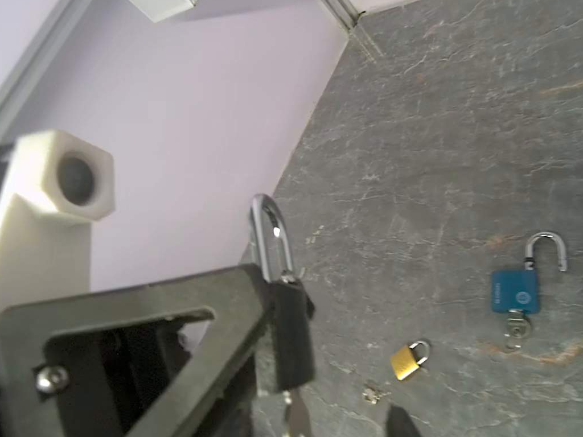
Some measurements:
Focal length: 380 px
Need depth of the point at (413,330) from the camera.
The depth is 39.9 centimeters.
Which one is closer to the lens, the point at (410,378) or the point at (288,132), in this image?
The point at (410,378) sits closer.
What is the distance between the camera and the point at (566,3)?
Maybe 42.5 centimeters.
Tell me the distance between the point at (566,3) and the point at (288,132).
Around 46.9 centimeters.
Range to the point at (480,175)?
Roughly 41.6 centimeters.
